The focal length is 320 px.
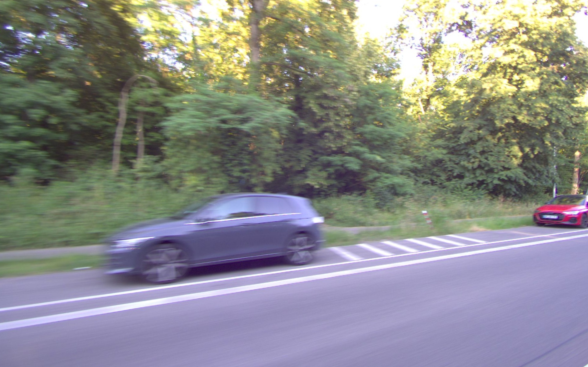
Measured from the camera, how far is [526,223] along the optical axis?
43.7ft

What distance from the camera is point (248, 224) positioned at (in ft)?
19.5

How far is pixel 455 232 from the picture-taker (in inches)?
419

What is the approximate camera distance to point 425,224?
11739mm

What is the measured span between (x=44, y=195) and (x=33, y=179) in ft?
3.51

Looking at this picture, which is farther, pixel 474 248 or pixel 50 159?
pixel 50 159

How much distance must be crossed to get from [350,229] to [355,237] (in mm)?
644

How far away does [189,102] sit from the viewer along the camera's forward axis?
14273mm

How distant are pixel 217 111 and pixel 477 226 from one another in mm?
11298

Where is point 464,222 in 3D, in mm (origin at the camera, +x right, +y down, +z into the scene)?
(7170, 1593, 13276)

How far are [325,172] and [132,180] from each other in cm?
974

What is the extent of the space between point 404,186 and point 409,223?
6.25 metres

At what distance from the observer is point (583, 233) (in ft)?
33.4

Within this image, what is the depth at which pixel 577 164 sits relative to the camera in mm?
31938

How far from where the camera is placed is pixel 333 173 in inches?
750

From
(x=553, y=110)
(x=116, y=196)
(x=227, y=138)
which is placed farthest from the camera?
(x=553, y=110)

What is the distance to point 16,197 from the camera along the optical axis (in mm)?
10402

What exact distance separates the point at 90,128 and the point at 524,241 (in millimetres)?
20105

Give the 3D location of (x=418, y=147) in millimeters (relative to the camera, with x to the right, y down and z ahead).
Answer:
(9829, -2739, 25027)

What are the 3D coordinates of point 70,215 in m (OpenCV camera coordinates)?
(-6.92, 0.95, 10.04)

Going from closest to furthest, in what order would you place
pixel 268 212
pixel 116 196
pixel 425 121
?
pixel 268 212, pixel 116 196, pixel 425 121

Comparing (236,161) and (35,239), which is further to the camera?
(236,161)

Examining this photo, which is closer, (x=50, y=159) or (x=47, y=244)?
(x=47, y=244)
